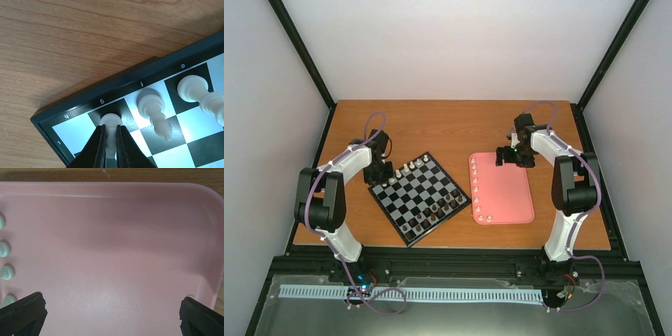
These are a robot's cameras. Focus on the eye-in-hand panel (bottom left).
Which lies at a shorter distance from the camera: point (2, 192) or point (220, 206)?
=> point (220, 206)
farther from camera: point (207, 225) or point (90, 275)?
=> point (90, 275)
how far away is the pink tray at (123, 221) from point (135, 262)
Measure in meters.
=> 0.037 m
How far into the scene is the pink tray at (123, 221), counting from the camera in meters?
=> 0.118 m
